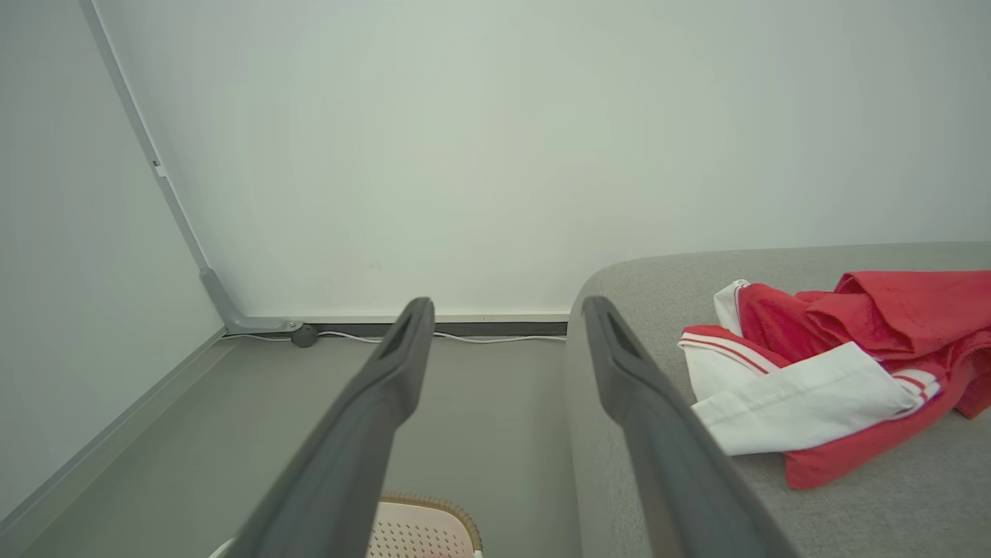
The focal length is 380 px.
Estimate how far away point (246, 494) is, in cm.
62.3
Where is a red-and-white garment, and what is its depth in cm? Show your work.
Pixel: (831, 370)
Opposite edges: (833, 290), (846, 473)
Size in pixels = sqrt((846 - 833)^2 + (473 - 290)^2) = 183 px
Real size ≈ 11.1 cm
Distance = focal length * real size / size in pixels = 380 * 11.1 / 183 = 23.0 cm
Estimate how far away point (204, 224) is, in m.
0.866
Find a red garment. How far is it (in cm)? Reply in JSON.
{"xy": [913, 315], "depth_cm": 20.8}
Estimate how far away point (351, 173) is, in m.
0.777
